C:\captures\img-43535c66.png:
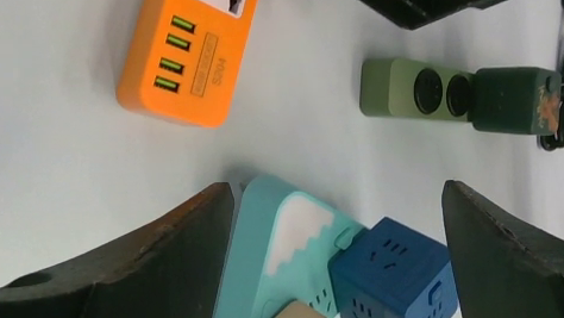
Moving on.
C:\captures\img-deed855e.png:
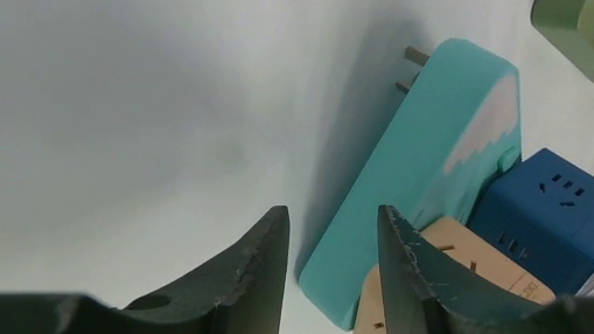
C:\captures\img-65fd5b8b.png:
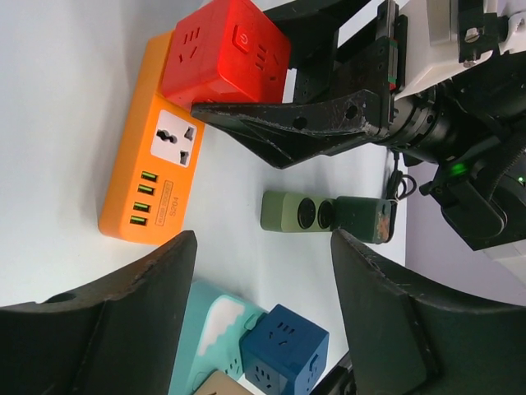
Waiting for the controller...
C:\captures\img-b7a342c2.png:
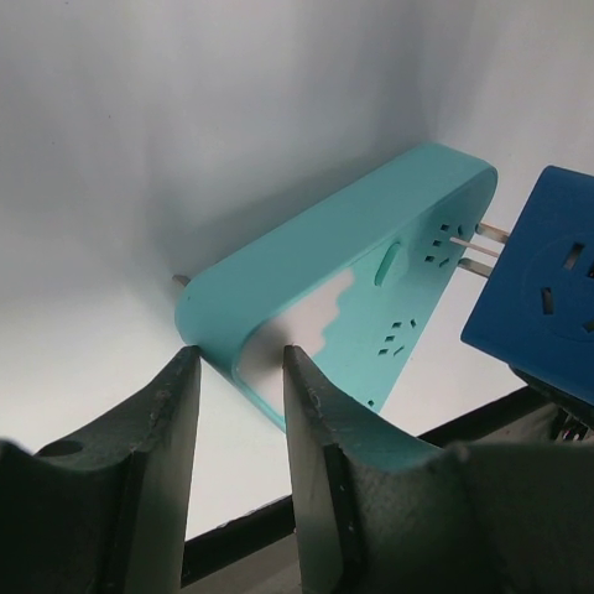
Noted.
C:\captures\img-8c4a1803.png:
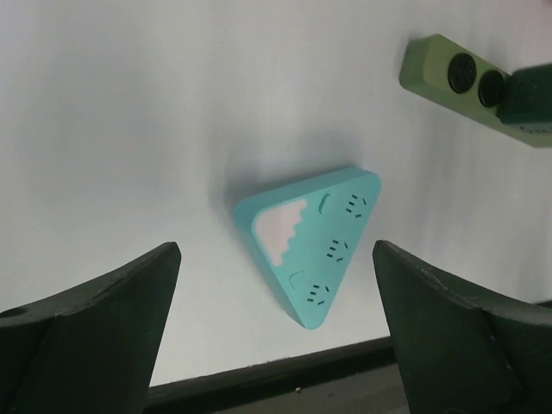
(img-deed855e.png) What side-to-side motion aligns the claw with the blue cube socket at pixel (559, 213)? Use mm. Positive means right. 108
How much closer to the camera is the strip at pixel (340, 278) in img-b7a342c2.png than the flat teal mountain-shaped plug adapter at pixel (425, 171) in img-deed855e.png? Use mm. 34
